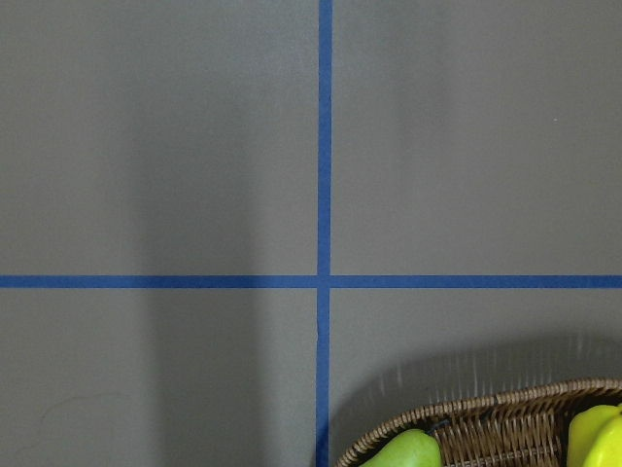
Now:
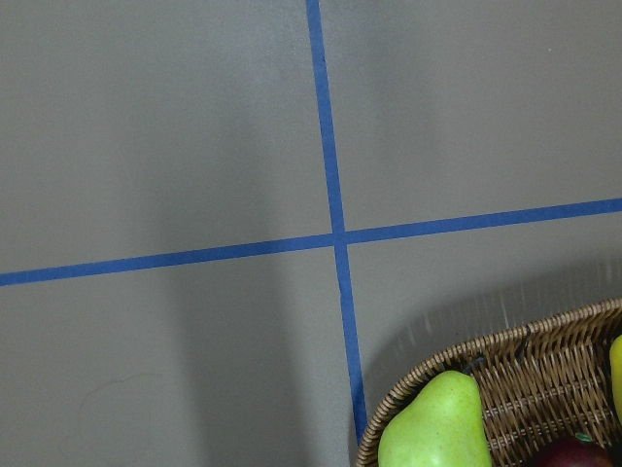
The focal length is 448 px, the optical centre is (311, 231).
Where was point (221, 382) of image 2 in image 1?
[187, 410]
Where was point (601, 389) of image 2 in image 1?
[556, 457]
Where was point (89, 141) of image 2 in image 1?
[79, 151]
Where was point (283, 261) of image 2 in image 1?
[264, 297]
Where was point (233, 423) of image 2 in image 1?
[196, 451]
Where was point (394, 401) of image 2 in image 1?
[357, 454]
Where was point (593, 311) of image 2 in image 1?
[559, 390]
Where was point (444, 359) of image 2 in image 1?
[411, 419]
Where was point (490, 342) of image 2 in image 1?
[457, 408]
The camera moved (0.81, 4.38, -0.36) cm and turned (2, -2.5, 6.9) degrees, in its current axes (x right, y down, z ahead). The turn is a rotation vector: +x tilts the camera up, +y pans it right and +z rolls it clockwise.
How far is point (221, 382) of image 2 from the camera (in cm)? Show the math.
In image 1: (187, 410)
Lens distortion: small
Corrected for the turn = (187, 410) rotated by (-2, 2.5, -6.9) degrees = (229, 439)
Shift in y = 439 − 382 = 57 px
Pixels from centre = 439 − 231 = 208 px
Depth = (focal length × move down − pixels from centre × move ahead) / shift = (448 × 4.38 − 208 × (-0.36)) / 57 = (1962.24 − (-74.88)) / 57 = 2037.12 / 57 = 35.7 cm
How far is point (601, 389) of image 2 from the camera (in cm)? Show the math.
In image 1: (556, 457)
Lens distortion: small
Corrected for the turn = (556, 457) rotated by (-2, 2.5, -6.9) degrees = (614, 449)
Shift in y = 449 − 389 = 60 px
Pixels from centre = 449 − 231 = 218 px
Depth = (focal length × move down − pixels from centre × move ahead) / shift = (448 × 4.38 − 218 × (-0.36)) / 60 = (1962.24 − (-78.48)) / 60 = 2040.72 / 60 = 34.0 cm
